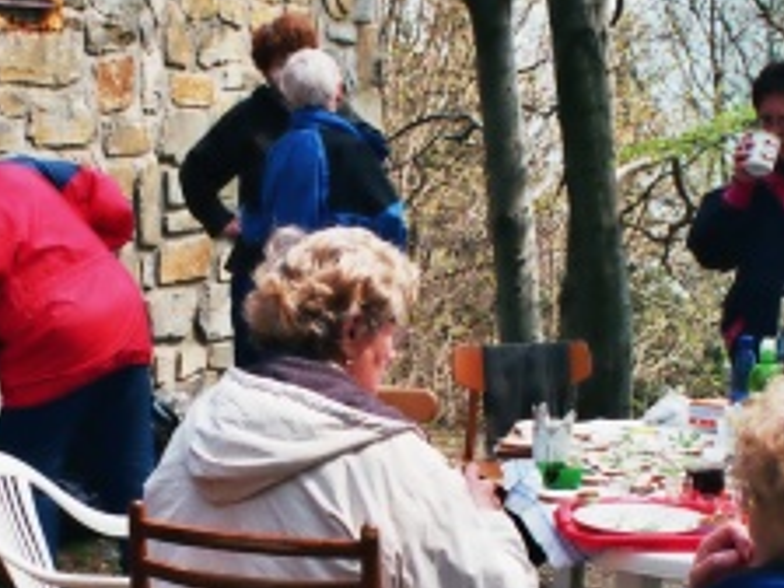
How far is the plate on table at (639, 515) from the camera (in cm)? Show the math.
Edges: (571, 515), (706, 515)
True size ≈ 24.0 cm
Size in the image = 706 - 571 = 135 px
Focal length ≈ 1820 px
Depth = focal length × true size / size in the image = 1820 × 24.0 / 135 = 323.6 cm
